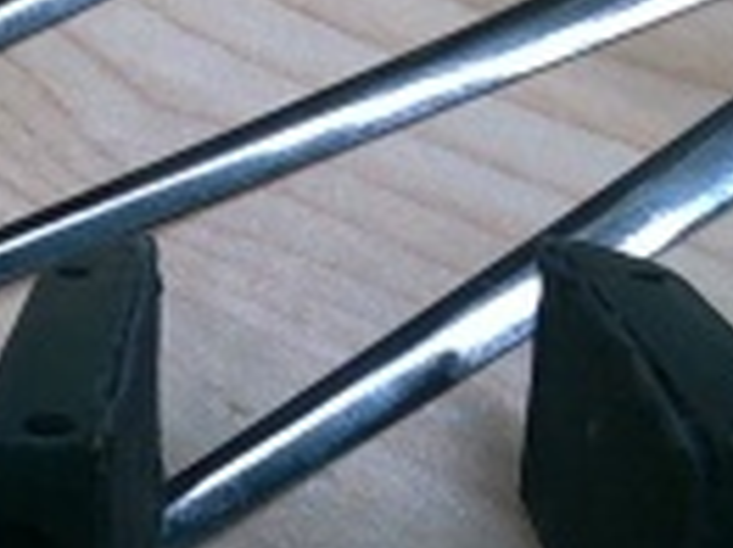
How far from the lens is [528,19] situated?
138mm

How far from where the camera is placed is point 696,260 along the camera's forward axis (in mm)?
124

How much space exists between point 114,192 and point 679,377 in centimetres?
6.5

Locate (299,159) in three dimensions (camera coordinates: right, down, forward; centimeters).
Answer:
(-0.7, -1.2, 12.6)

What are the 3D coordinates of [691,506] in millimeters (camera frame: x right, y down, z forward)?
(18, 13, 70)

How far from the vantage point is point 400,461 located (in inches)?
4.37

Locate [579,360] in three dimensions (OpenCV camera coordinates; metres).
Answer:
(0.015, 0.006, 0.087)

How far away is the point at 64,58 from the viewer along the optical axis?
13.0 cm

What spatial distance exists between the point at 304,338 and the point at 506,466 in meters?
0.022

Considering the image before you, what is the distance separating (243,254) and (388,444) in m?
0.024

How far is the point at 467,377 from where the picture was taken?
11.6 centimetres

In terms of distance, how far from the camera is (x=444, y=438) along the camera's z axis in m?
0.112

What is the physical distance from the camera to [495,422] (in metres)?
0.114

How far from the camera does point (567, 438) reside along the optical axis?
88mm

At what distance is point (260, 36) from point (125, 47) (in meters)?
0.015

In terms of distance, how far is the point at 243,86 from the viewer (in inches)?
5.13
